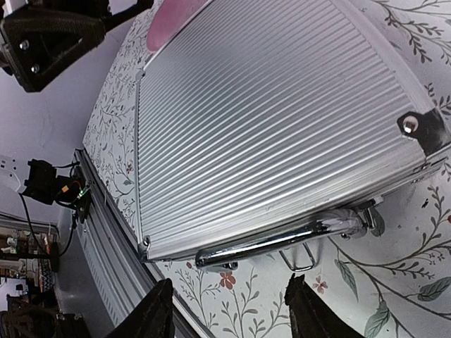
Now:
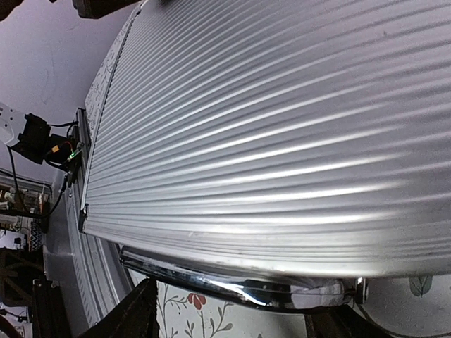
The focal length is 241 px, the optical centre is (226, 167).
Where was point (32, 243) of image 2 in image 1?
[44, 284]
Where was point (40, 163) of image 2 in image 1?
[50, 203]
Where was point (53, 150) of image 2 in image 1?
[63, 190]
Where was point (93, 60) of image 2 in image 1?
[85, 102]
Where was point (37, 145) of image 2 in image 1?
[45, 187]
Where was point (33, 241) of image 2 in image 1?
[45, 282]
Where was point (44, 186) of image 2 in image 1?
[50, 227]
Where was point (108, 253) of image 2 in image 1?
[137, 271]
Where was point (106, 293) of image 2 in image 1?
hidden
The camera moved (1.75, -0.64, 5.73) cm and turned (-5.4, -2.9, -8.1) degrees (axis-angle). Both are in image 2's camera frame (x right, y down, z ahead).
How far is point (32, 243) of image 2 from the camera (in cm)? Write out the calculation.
Same point in image 1: (44, 284)
Lens distortion: too large to triangulate
Estimated depth ≈ 62.9 cm
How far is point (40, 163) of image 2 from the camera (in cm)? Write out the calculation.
Same point in image 1: (50, 203)
Lens distortion: too large to triangulate
Estimated depth ≈ 41.6 cm
